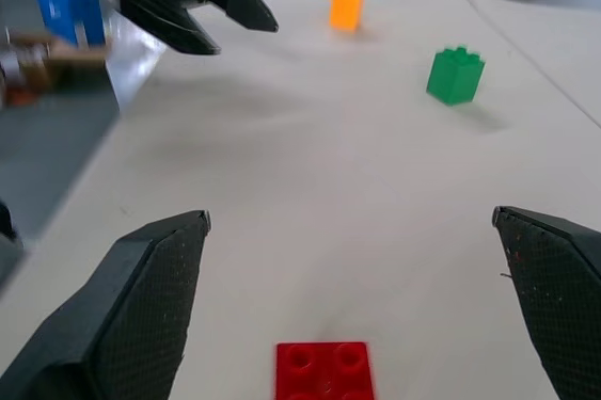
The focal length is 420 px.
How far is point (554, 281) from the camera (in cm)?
7.8
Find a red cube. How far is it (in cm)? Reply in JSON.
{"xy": [323, 379], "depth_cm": 12.9}
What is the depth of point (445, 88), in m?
0.361
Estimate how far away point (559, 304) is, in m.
0.077
